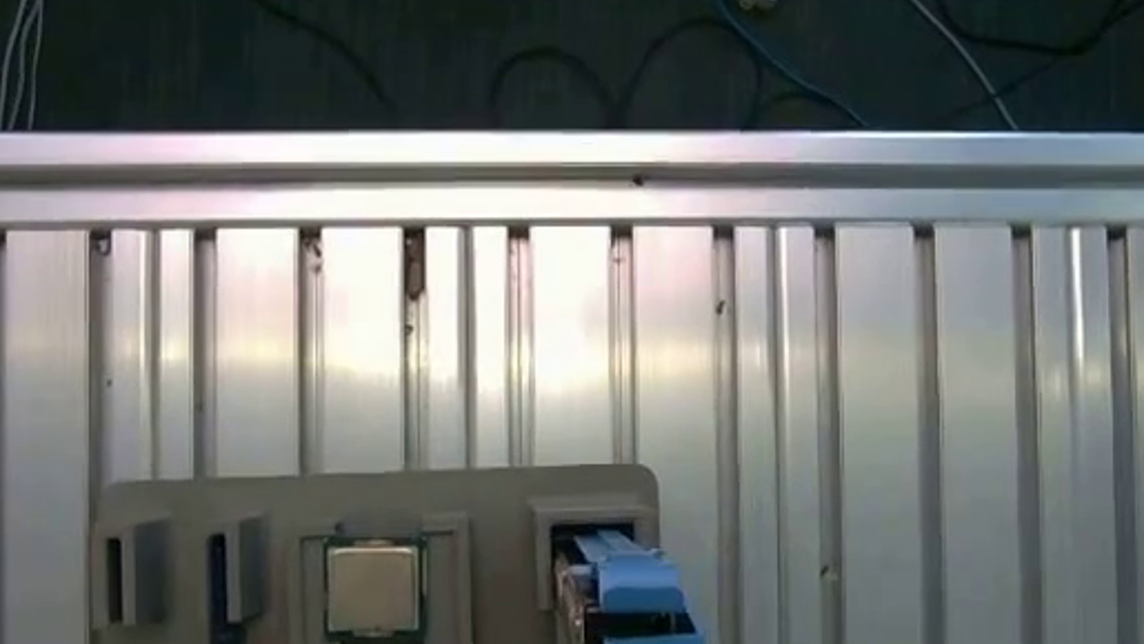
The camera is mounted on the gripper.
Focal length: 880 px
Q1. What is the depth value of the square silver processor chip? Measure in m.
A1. 0.313

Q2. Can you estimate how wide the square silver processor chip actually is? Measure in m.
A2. 0.033

